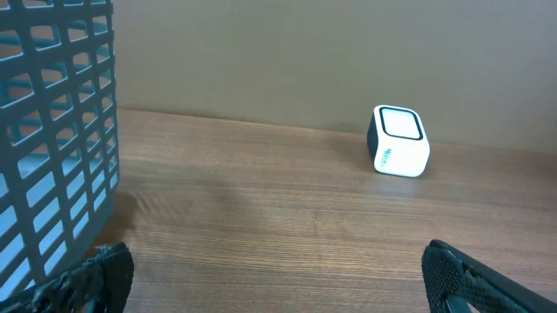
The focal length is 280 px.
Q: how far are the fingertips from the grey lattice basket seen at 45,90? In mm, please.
It measures 184 millimeters.
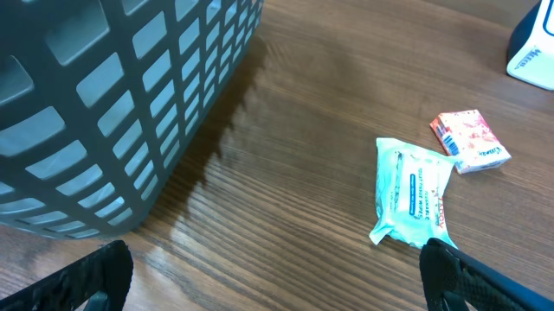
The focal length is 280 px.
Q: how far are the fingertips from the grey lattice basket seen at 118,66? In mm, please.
It measures 107 millimeters.
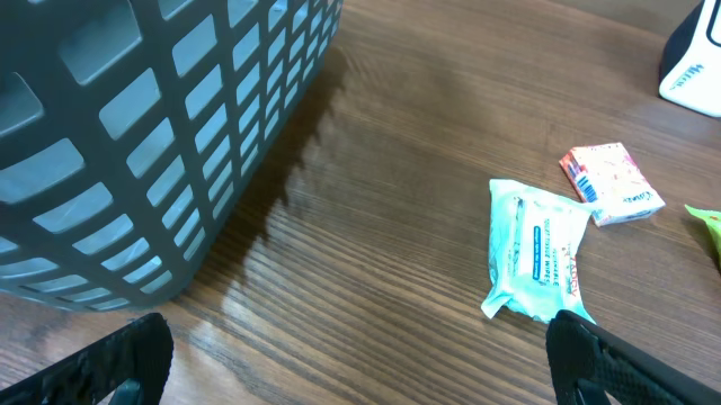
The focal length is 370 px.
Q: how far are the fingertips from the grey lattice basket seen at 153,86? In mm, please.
It measures 107 millimeters.
